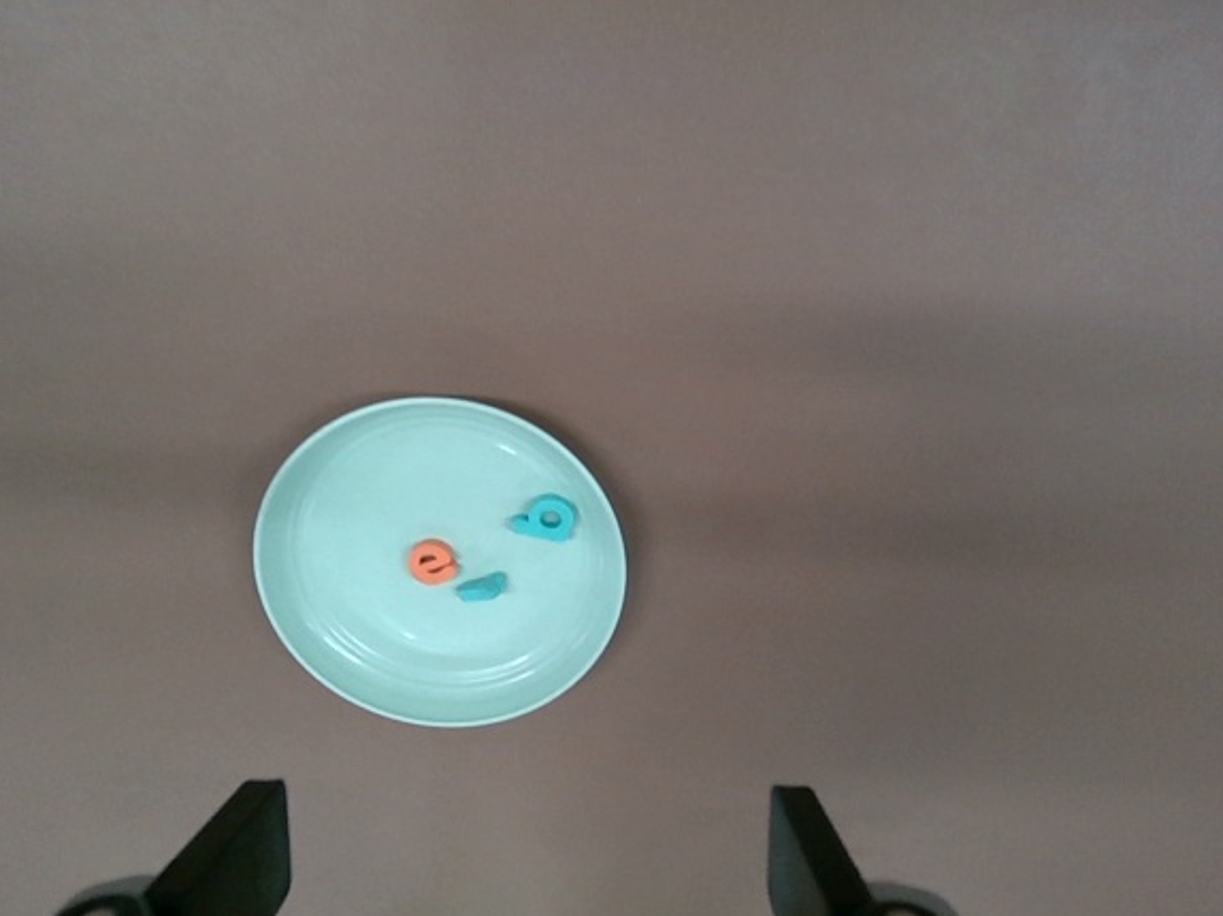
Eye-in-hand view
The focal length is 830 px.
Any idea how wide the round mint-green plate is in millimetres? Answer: 197 millimetres.
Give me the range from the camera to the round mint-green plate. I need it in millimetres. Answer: 442 millimetres.
